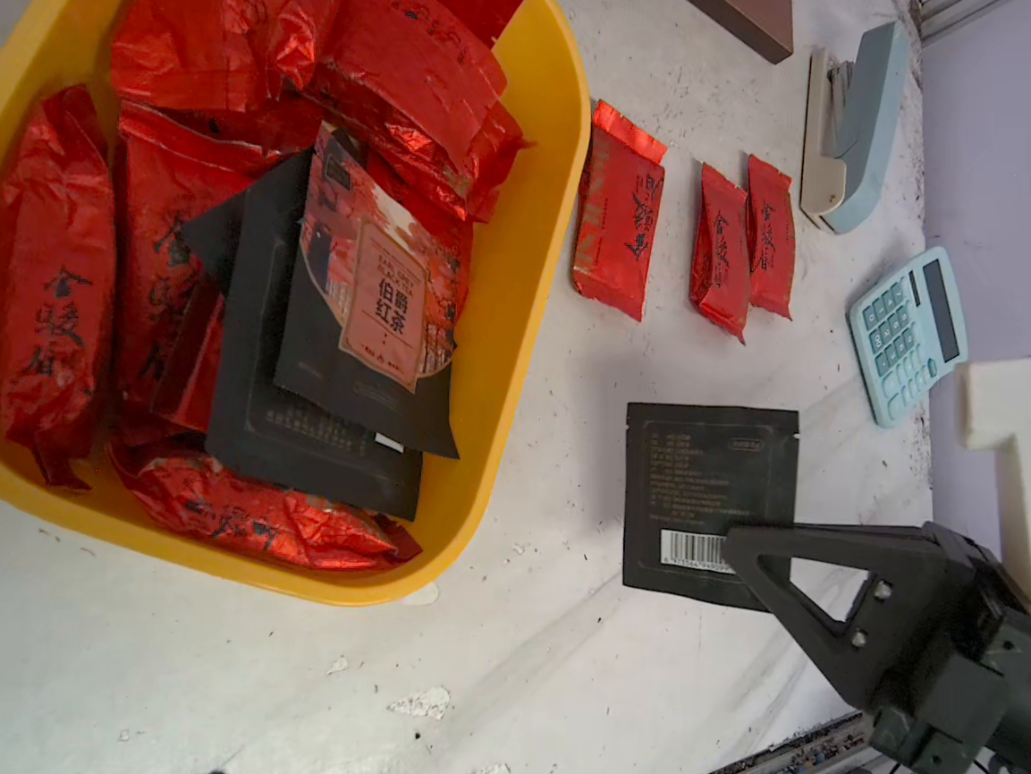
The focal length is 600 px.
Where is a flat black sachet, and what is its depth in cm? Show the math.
Location: (710, 472)
Opposite edges: (705, 602), (713, 406)
Size in the image = sqrt((713 - 705)**2 + (602 - 406)**2) = 196 px
True size ~ 8.7 cm
Distance from the camera = focal length * true size / size in the image = 600 * 8.7 / 196 = 26.6 cm
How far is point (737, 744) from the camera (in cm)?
42.0
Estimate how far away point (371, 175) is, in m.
0.240
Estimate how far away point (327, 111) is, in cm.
22.5
